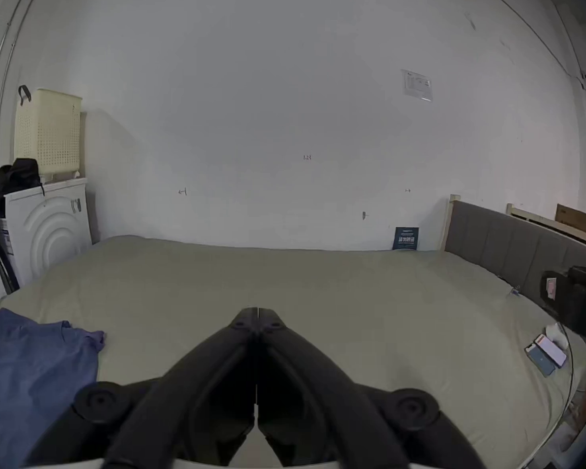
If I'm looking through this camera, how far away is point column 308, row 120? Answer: 40.3 in from the camera.
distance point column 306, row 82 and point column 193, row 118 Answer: Roughly 23.8 in in a straight line.
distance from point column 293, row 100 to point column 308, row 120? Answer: Around 4.9 in.
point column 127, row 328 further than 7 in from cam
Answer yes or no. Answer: Yes.
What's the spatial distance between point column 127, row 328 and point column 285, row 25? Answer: 57.5 in or so.
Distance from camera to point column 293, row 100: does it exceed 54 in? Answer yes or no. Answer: No.
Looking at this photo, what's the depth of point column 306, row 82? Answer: I'd estimate 37.9 in.
